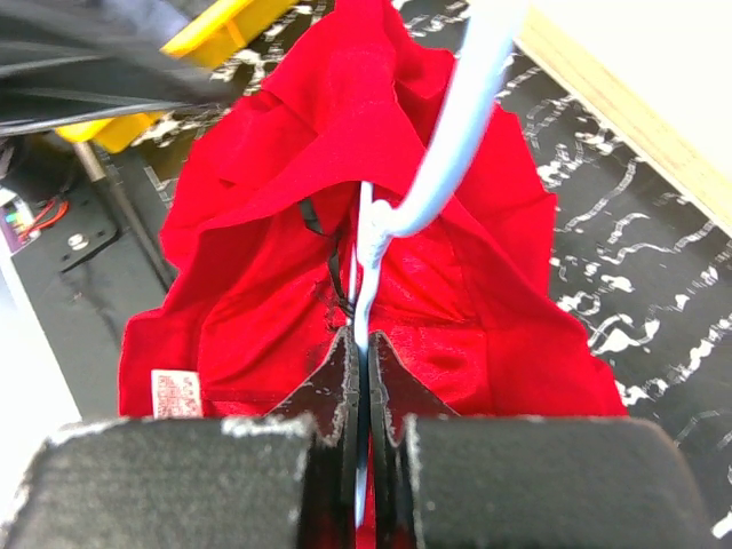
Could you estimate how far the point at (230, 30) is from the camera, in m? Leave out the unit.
0.435

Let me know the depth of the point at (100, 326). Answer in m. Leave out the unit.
0.411

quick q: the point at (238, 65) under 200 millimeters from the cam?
no

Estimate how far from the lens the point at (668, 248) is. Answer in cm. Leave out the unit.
37.1

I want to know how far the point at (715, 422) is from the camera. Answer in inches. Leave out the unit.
13.2

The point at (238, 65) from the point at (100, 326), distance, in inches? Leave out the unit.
11.6

